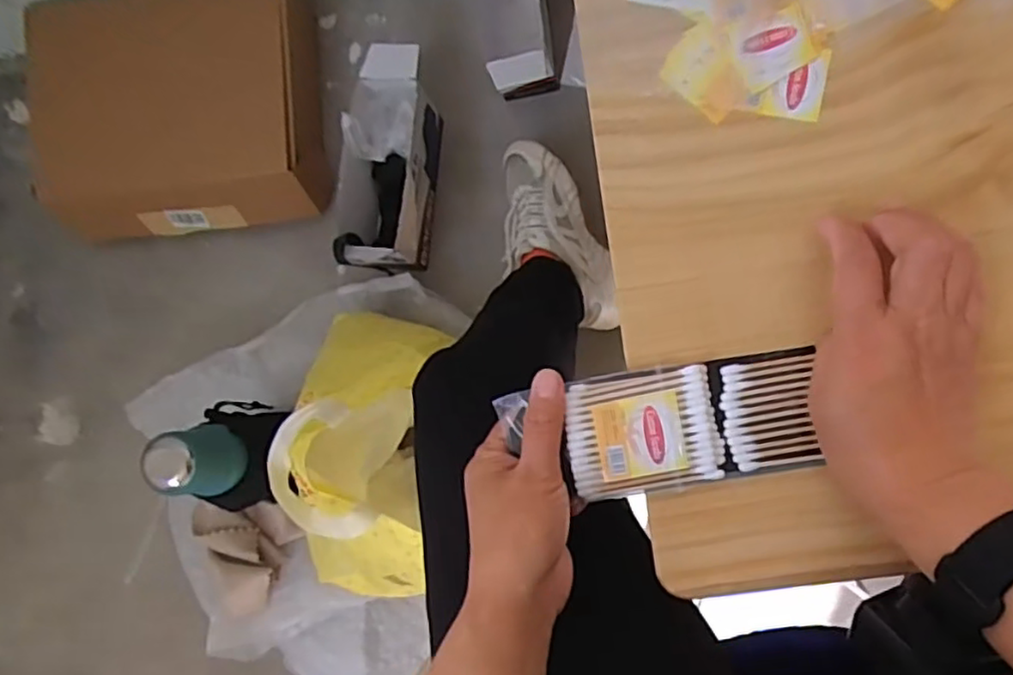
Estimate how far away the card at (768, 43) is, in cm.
35.1
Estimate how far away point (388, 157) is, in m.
0.807
